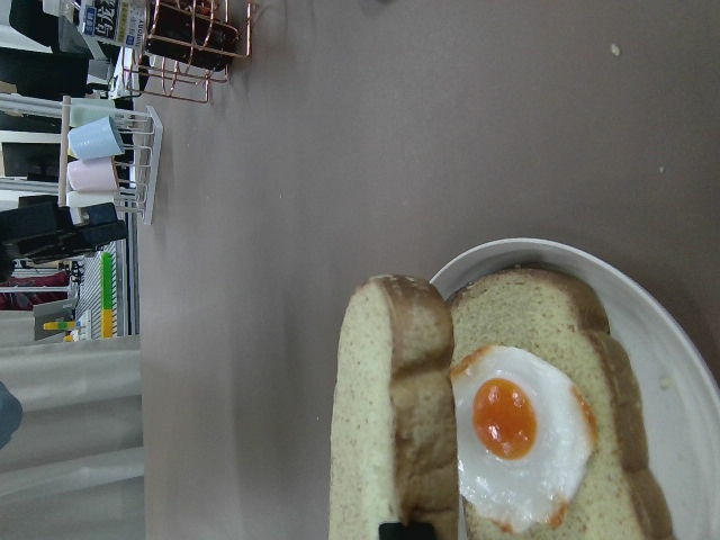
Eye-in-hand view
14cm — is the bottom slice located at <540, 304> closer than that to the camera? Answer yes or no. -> no
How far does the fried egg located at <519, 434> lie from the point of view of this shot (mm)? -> 251mm
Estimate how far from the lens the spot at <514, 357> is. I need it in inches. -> 10.1in
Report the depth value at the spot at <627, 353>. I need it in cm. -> 23.2cm
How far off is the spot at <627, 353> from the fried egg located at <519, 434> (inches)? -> 2.5in
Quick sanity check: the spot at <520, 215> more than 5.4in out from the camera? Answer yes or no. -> yes
